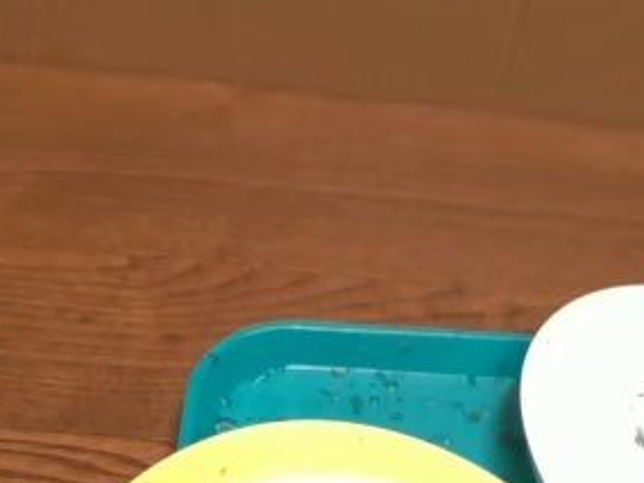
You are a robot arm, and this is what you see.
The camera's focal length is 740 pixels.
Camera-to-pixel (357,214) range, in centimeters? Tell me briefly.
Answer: 44.8 cm.
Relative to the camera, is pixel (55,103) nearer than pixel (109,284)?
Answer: no
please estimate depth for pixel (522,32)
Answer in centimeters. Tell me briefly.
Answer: Roughly 57.8 cm from the viewpoint.
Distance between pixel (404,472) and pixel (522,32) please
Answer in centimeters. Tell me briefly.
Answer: Best guess: 41.9 cm.
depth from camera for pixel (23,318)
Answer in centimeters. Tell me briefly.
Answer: Maybe 34.3 cm.
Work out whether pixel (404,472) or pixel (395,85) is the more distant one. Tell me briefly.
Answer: It would be pixel (395,85).
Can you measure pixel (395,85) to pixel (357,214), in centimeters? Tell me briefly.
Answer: The distance is about 19.5 cm.
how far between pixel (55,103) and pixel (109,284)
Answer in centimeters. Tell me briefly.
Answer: Around 22.1 cm.
